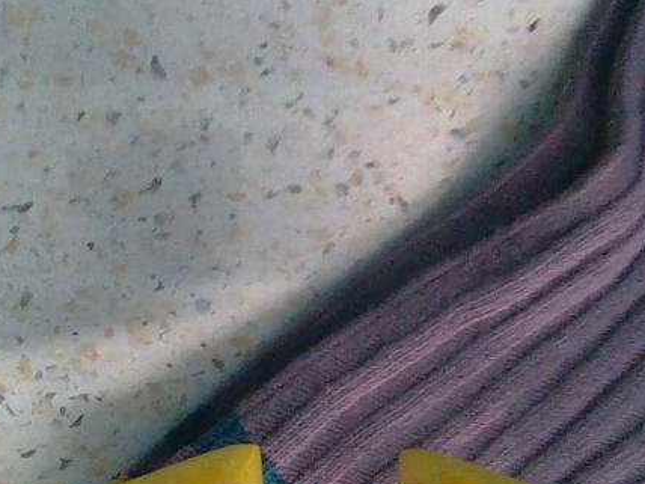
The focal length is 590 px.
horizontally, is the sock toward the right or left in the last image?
right
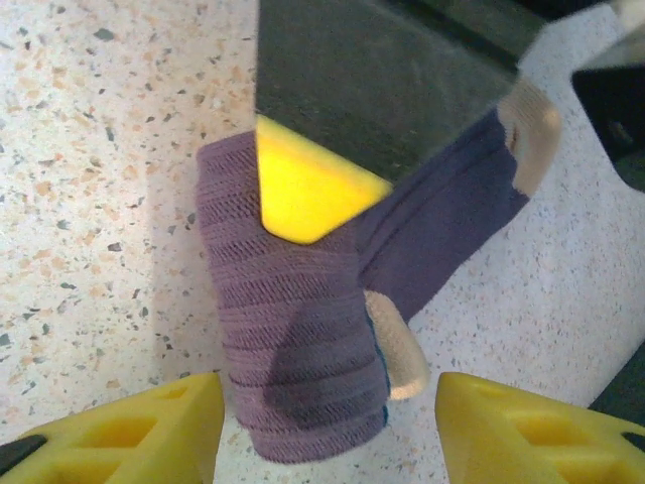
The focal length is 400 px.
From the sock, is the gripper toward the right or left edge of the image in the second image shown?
left
